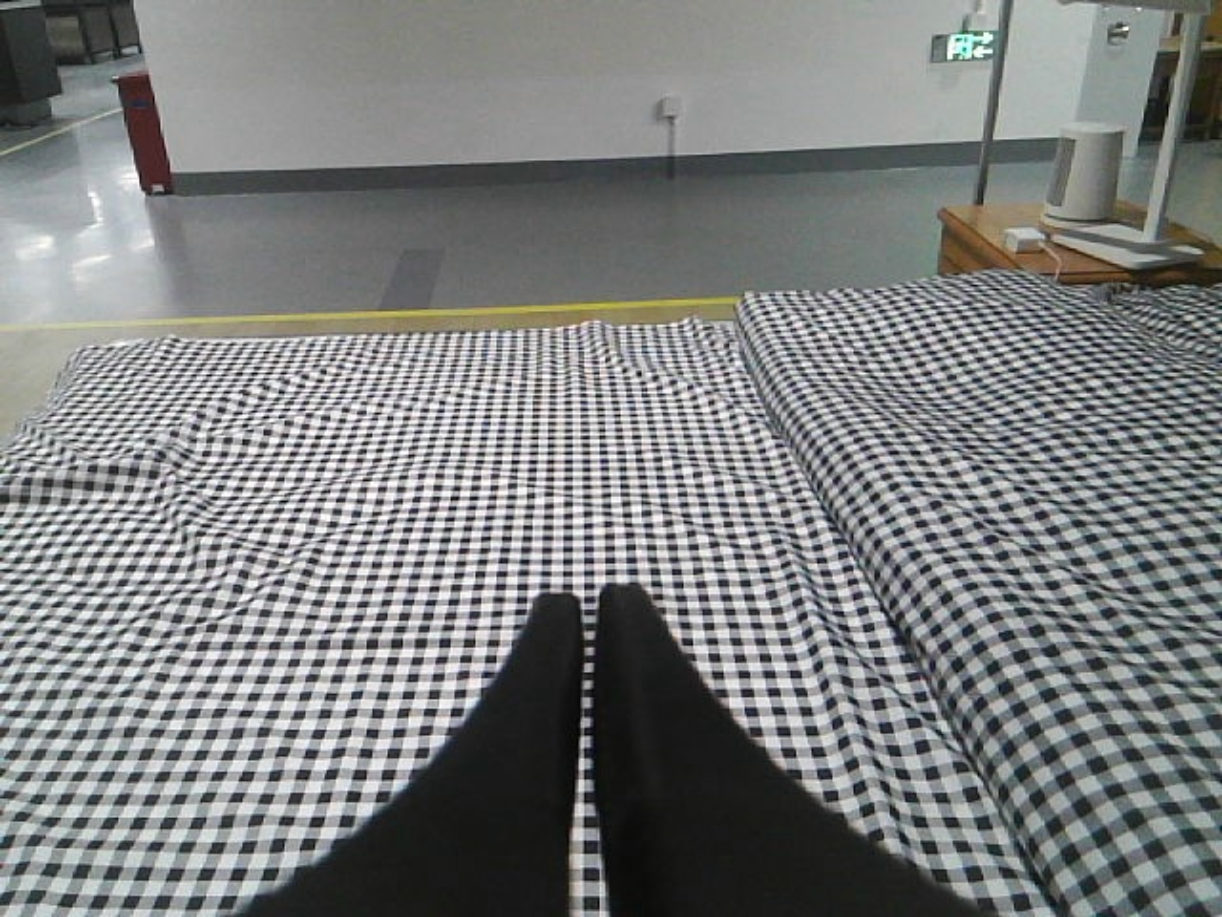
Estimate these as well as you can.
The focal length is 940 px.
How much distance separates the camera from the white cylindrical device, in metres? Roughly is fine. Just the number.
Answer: 1.83
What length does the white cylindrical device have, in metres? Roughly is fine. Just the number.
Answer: 0.18
